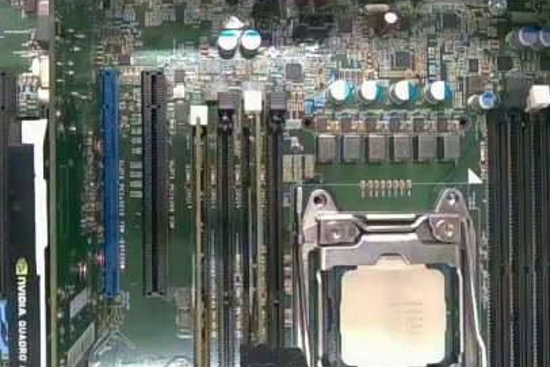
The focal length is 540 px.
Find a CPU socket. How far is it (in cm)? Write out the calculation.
Location: (390, 332)
Edges: (299, 305), (477, 303)
Size in pixels = √((477 - 299)² + (305 - 303)²) = 178 px
Real size ≈ 7.4 cm
Distance from the camera = focal length × real size / size in pixels = 540 × 7.4 / 178 = 22.4 cm
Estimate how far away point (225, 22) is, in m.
0.223
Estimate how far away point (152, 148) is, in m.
0.217
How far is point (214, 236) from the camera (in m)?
0.219
